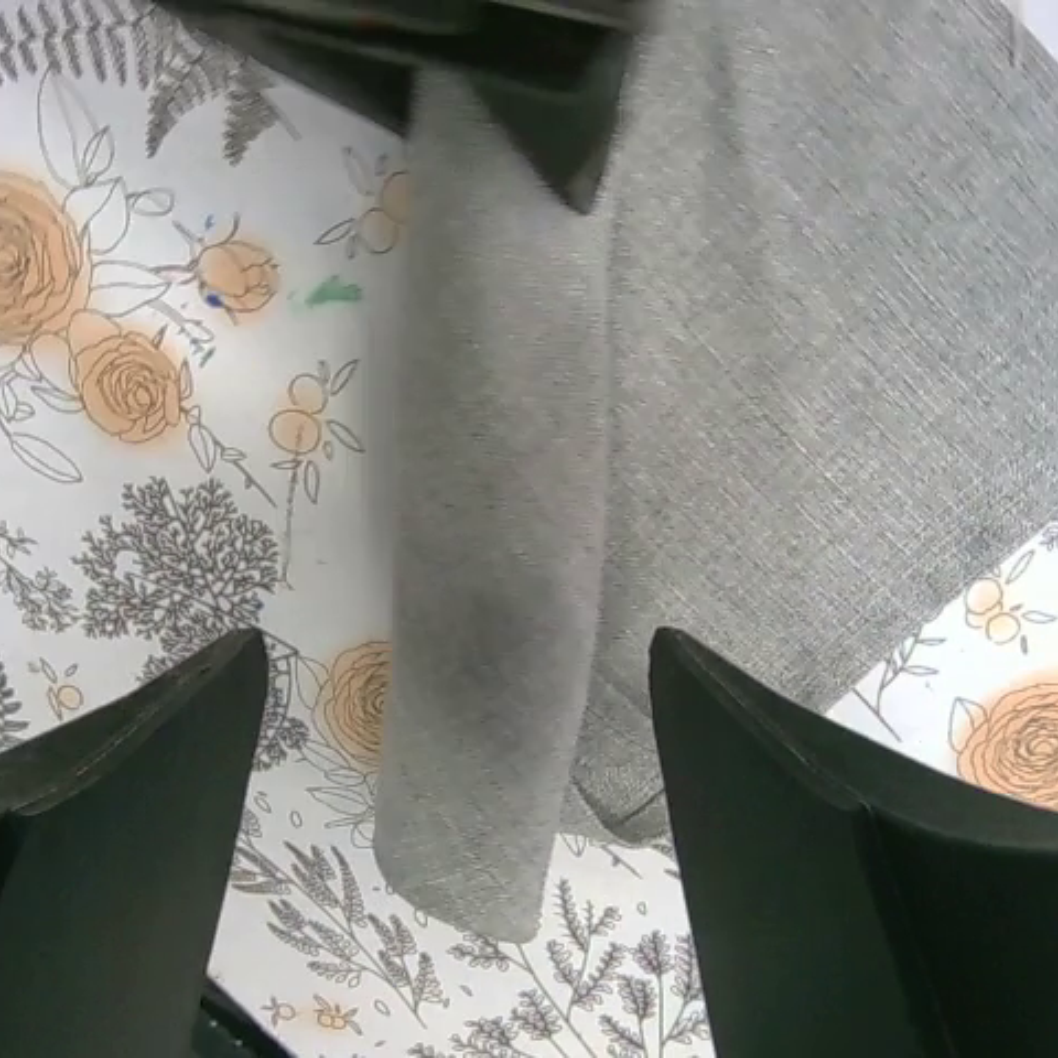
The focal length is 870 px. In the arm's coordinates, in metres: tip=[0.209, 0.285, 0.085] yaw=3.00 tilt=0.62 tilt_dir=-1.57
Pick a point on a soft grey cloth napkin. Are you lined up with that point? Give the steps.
Soft grey cloth napkin: pixel (754, 406)
Spot straight below the gripper: (474, 588)
Gap right in the picture ≈ 0.063 m
Gap up in the picture ≈ 0.034 m
Picture right, in the arm's axes = (cos(yaw), sin(yaw)) = (cos(3.00), sin(3.00)) = (-0.990, 0.141)
Picture up, in the arm's axes = (-sin(yaw), cos(yaw)) = (-0.141, -0.990)
Move = gap right · picture right + gap up · picture up = 0.063 · (-0.990, 0.141) + 0.034 · (-0.141, -0.990) = (-0.067, -0.025) m
Goal = tip + move = (0.209, 0.285) + (-0.067, -0.025) = (0.142, 0.260) m
Distance to move = √((-0.067)² + (-0.025)²) = 0.072 m
Lined up (within 0.02 m)? 0.072 ≥ 0.02, so no
